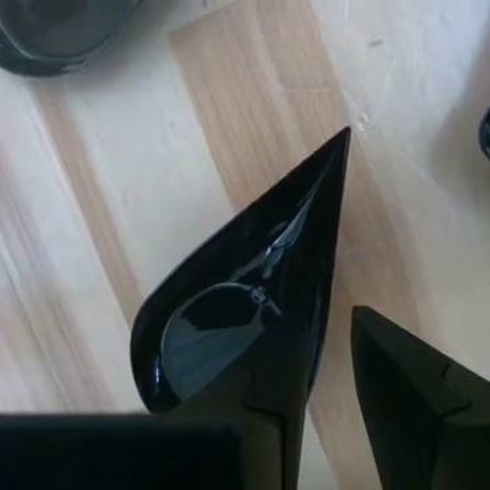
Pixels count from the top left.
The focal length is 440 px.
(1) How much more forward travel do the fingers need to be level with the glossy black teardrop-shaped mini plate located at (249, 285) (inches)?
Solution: Around 0.2 inches.
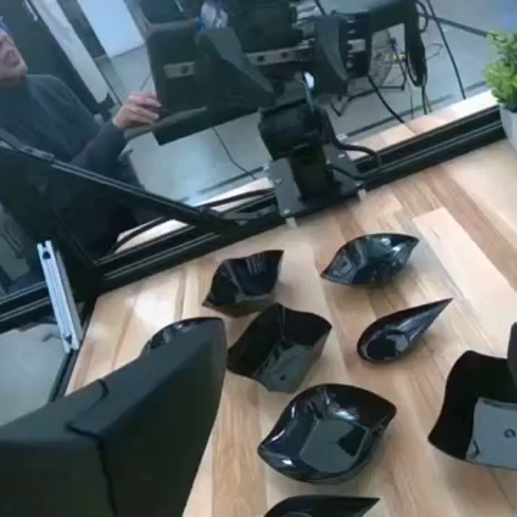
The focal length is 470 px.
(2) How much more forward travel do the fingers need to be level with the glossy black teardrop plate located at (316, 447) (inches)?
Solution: Around 7.1 inches.
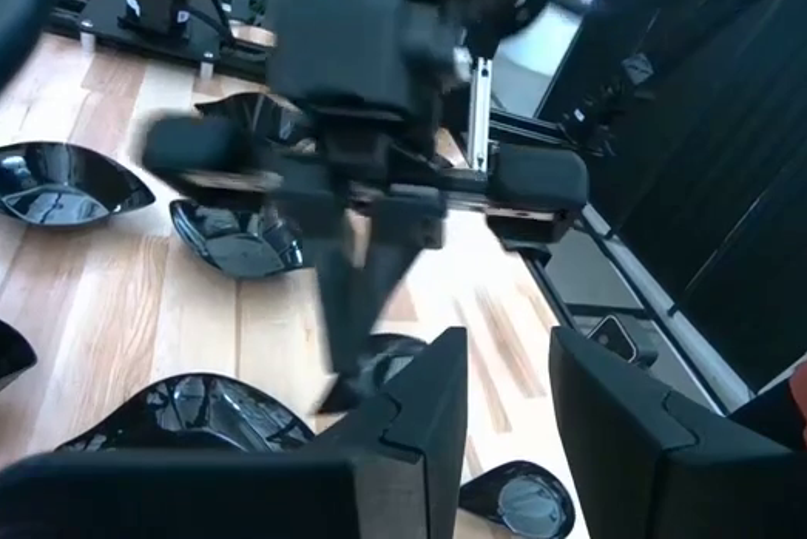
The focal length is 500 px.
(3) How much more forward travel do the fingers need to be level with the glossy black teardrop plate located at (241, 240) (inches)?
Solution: Around 9.6 inches.
